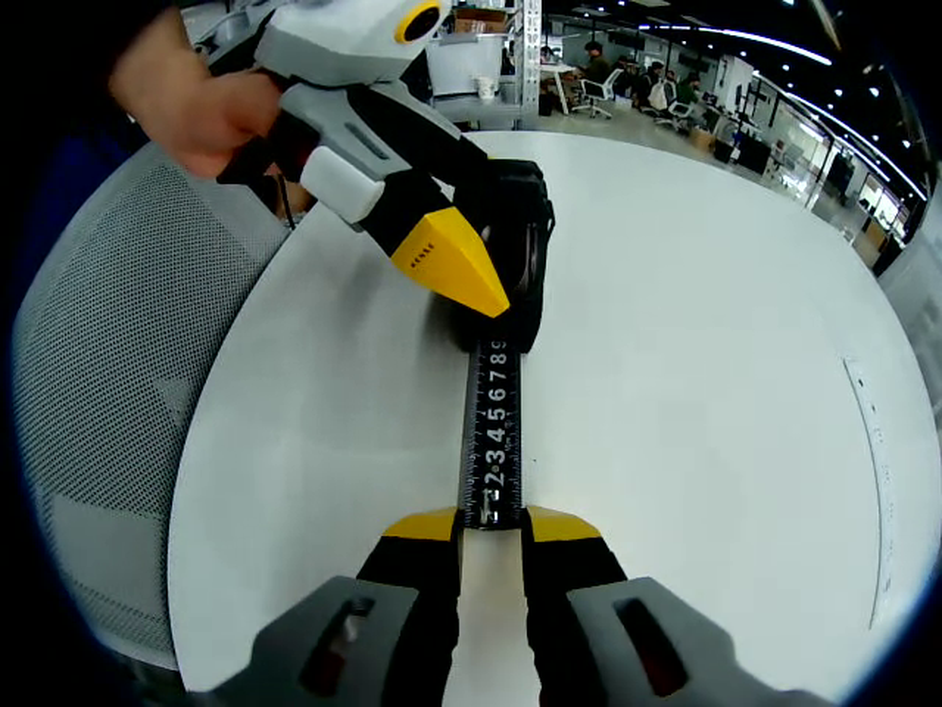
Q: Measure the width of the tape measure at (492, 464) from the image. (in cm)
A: Around 2.4 cm.
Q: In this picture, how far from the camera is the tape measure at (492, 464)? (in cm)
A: Around 12.2 cm.
